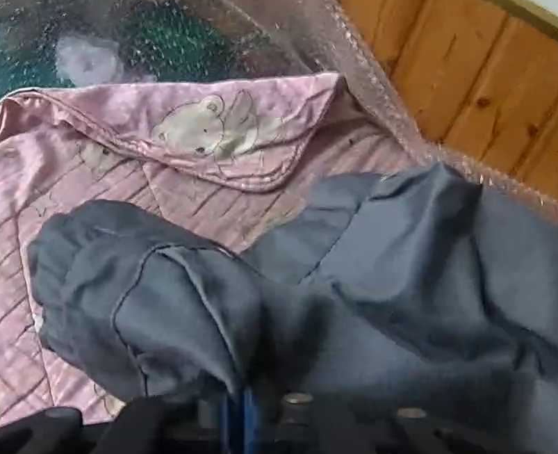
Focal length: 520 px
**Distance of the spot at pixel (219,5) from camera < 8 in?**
no

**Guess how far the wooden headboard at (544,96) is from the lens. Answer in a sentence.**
The z-distance from the camera to the wooden headboard at (544,96) is 19.1 in.

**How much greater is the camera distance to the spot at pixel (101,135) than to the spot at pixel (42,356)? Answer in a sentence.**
The depth of the spot at pixel (101,135) exceeds that of the spot at pixel (42,356) by 5.4 in.

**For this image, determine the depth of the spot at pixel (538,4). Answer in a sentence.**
The camera sees the spot at pixel (538,4) at a depth of 17.5 in.

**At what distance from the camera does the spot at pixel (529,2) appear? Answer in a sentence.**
The spot at pixel (529,2) appears at a camera distance of 17.5 in.

